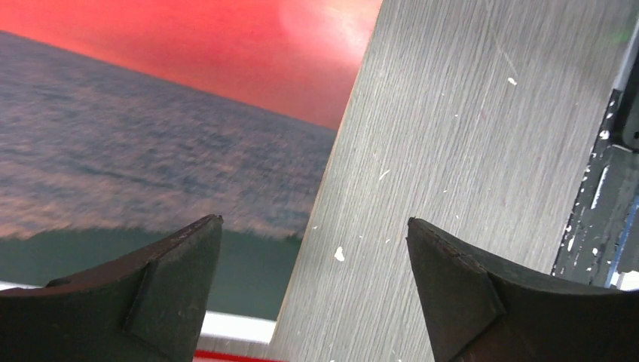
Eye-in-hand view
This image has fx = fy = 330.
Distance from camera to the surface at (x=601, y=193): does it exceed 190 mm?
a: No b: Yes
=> b
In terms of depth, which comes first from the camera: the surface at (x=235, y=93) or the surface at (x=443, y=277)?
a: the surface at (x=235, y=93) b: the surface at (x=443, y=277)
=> b
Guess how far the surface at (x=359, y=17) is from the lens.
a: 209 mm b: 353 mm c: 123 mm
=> a
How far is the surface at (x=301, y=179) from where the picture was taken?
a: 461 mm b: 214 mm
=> b
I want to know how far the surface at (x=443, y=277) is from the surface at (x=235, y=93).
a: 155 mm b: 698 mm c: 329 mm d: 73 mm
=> a
